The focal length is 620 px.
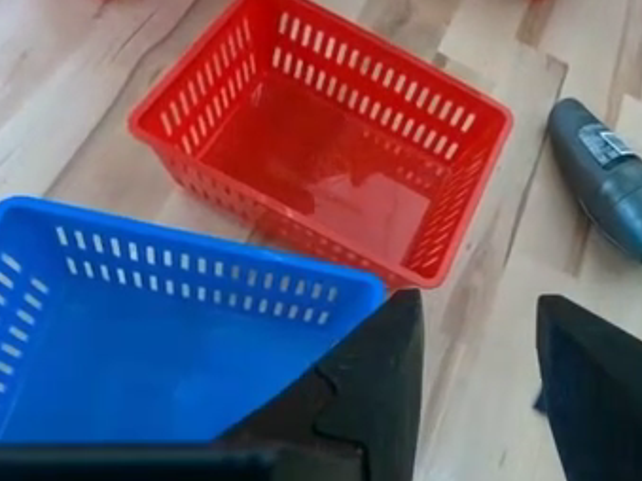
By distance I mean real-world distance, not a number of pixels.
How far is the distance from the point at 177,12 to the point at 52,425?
0.23 meters

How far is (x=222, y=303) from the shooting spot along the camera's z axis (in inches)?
11.69

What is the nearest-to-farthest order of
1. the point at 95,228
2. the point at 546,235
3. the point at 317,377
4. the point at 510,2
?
1. the point at 317,377
2. the point at 95,228
3. the point at 546,235
4. the point at 510,2

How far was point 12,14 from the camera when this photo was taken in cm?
36.1

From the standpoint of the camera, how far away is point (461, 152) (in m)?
0.33

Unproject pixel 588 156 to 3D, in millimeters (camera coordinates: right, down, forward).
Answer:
(156, -49, 336)

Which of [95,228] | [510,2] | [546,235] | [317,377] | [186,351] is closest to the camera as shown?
[317,377]

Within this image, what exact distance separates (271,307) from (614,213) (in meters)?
0.19

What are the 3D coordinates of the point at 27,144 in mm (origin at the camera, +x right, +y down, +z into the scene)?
(-144, -48, 331)

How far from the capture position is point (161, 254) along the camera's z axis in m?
0.27

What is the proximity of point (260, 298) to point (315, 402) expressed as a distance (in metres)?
0.22

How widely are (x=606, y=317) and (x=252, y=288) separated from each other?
19.7cm

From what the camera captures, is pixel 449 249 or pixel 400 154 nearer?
pixel 449 249

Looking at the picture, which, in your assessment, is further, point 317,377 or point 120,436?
point 120,436

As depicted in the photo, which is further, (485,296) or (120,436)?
(485,296)

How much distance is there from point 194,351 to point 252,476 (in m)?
0.27

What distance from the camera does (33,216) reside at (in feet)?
0.84

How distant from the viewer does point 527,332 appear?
0.32 meters

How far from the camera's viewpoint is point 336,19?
0.32m

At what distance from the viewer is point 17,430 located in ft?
0.90

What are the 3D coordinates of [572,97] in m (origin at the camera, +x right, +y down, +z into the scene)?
(0.170, -0.097, 0.389)

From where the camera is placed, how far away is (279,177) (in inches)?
13.25

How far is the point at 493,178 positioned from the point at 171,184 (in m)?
0.18
